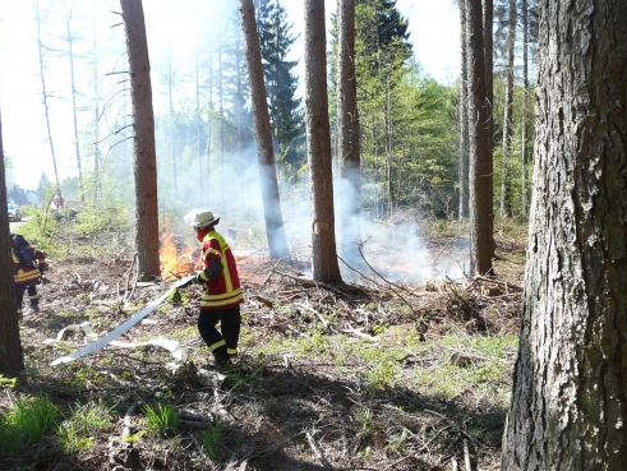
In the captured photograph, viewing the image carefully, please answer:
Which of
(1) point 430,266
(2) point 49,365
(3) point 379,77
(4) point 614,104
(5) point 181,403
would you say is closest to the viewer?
(4) point 614,104

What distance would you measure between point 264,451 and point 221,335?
8.19 feet

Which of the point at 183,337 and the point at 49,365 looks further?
the point at 183,337

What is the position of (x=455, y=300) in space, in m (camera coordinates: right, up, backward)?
(2.19, -1.00, -7.71)

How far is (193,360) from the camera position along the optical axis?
19.7 feet

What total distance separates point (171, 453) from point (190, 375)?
4.85ft

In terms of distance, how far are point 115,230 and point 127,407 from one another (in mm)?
14826

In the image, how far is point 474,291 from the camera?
28.0ft

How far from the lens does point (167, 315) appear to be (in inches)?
329

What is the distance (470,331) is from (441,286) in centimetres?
165

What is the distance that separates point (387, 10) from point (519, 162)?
429 inches

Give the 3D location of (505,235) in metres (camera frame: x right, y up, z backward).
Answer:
(7.45, 0.00, -19.36)

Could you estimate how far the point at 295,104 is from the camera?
124 feet

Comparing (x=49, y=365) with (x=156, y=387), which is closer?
(x=156, y=387)

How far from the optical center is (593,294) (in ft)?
5.79

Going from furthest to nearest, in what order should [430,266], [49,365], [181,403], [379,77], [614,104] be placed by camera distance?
1. [379,77]
2. [430,266]
3. [49,365]
4. [181,403]
5. [614,104]

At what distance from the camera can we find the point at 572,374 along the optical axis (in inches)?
72.0

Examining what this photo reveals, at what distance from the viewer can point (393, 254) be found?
16.5m

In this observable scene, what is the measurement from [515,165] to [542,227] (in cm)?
2851

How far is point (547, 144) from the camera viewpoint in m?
1.91

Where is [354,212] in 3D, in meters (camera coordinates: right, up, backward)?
(1.09, 0.60, -13.32)

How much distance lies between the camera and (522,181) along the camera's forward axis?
2499 centimetres

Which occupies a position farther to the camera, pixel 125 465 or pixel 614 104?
pixel 125 465
